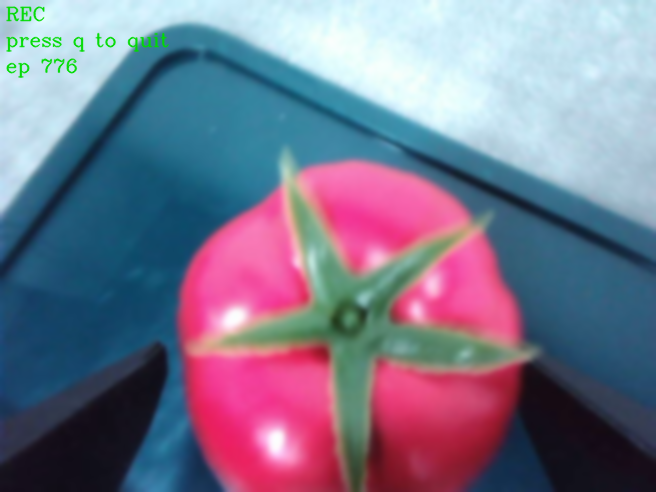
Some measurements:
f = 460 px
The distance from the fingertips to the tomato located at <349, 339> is 4.5 centimetres.
